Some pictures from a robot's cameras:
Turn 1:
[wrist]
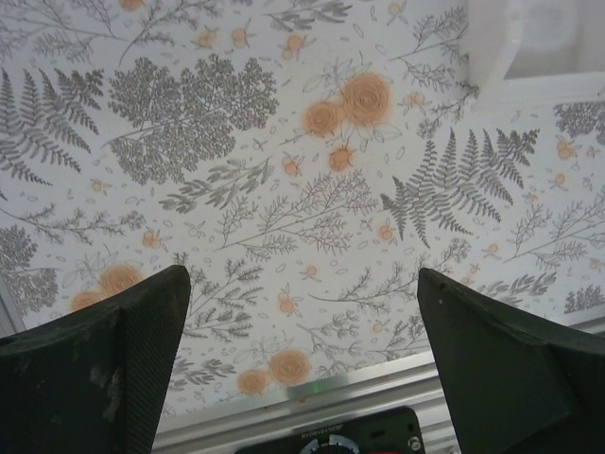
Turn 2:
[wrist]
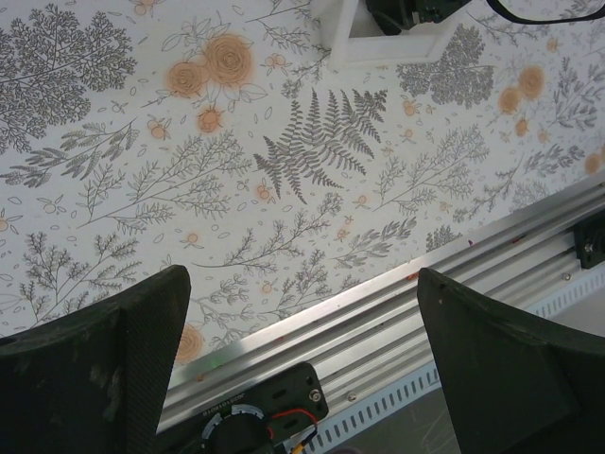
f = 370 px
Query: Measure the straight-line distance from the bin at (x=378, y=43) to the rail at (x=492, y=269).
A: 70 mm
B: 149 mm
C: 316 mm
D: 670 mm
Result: C: 316 mm
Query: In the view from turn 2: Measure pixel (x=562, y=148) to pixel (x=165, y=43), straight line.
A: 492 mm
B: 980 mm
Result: A: 492 mm
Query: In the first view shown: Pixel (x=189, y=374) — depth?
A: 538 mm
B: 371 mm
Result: B: 371 mm
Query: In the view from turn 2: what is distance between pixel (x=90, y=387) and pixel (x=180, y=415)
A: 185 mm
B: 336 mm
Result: B: 336 mm
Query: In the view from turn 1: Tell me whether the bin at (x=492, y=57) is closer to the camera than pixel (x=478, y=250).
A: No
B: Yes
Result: B: Yes
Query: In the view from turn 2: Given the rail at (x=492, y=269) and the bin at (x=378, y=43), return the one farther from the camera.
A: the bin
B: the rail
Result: B: the rail
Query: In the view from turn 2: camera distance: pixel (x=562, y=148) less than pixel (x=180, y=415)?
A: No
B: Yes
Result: A: No
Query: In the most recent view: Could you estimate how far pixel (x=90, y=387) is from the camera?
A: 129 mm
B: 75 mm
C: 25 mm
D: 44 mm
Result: B: 75 mm
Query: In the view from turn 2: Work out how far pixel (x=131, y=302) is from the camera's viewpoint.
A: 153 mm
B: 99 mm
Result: B: 99 mm
